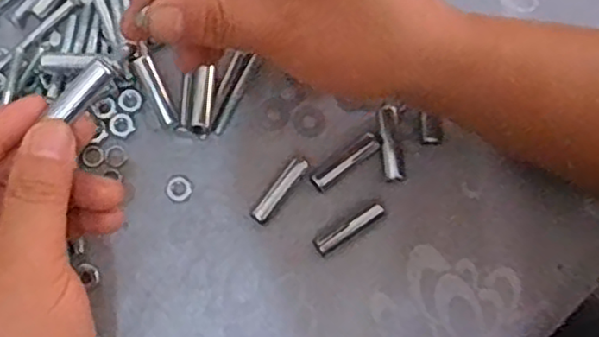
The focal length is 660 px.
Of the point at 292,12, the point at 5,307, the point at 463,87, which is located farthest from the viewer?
the point at 463,87

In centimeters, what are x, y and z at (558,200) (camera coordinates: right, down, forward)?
(13.4, 1.6, 36.7)

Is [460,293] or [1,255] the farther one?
[460,293]

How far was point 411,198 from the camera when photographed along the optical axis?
357 mm

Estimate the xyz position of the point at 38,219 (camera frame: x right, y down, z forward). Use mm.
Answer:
(-95, 19, 234)

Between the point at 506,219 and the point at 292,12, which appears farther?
the point at 506,219

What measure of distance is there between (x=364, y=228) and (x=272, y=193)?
0.167ft

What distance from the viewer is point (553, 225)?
1.199 feet

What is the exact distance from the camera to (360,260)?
1.146 feet

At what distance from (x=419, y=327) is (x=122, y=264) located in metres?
0.15

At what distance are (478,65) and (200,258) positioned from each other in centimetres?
16.4

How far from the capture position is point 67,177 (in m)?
0.25

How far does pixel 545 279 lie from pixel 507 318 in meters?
0.03

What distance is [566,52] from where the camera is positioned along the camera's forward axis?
0.29 metres

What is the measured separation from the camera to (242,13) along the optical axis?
259 mm

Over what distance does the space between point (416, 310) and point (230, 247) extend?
0.10 metres

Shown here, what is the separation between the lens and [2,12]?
351mm

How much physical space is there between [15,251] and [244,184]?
144mm

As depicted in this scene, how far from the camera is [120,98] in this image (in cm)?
34.8

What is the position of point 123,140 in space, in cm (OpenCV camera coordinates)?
(-9.4, -1.5, 34.7)

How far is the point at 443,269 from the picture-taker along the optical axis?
1.167ft

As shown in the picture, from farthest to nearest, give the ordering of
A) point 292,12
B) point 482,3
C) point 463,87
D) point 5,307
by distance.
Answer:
point 482,3 > point 463,87 > point 292,12 > point 5,307

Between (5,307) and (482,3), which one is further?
(482,3)
